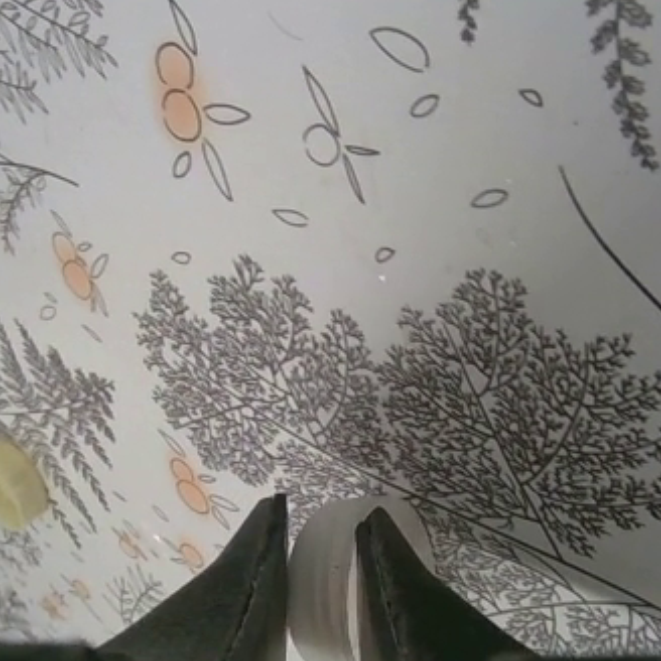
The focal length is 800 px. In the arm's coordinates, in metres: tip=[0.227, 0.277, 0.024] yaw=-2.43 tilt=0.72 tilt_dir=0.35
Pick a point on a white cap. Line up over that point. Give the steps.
White cap: at (327, 567)
Going straight down, the gripper lands at: (325, 519)
Error right in the image: about 0.009 m
Error up in the image: about -0.001 m
Image right, in the arm's axes = (cos(yaw), sin(yaw)) = (cos(-2.43), sin(-2.43)) = (-0.757, -0.653)
Image up, in the arm's axes = (-sin(yaw), cos(yaw)) = (0.653, -0.757)
Move = error right * image right + error up * image up = 0.009 * (-0.757, -0.653) + (-0.001) * (0.653, -0.757) = (-0.007, -0.005) m
New position = tip + move = (0.227, 0.277) + (-0.007, -0.005) = (0.220, 0.272) m
Length of the move = sqrt((-0.007)^2 + (-0.005)^2) = 0.009 m
Lined up before the move (within 0.02 m)? 0.009 < 0.02, so yes
